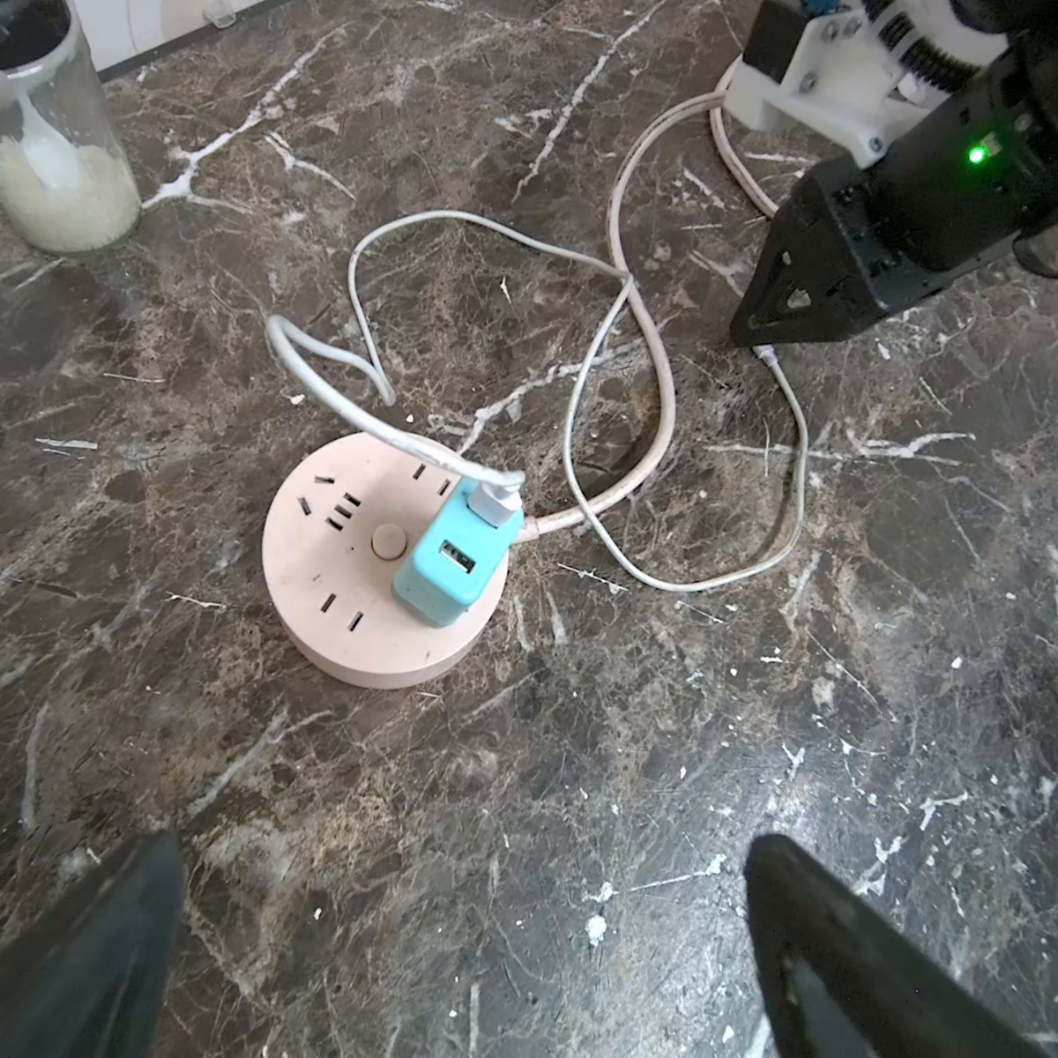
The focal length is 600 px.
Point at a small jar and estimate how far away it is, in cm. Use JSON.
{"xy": [3, 53], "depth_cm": 23.3}
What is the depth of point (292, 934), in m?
0.21
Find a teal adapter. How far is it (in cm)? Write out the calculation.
Position in the image: (444, 575)
Endpoints: (424, 533), (491, 577)
Size in pixels = √((491 - 424)² + (577 - 533)²) = 80 px
Real size ≈ 2.5 cm
Distance from the camera = focal length × real size / size in pixels = 600 × 2.5 / 80 = 18.8 cm
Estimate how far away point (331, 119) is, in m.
0.38
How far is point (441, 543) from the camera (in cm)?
19.3
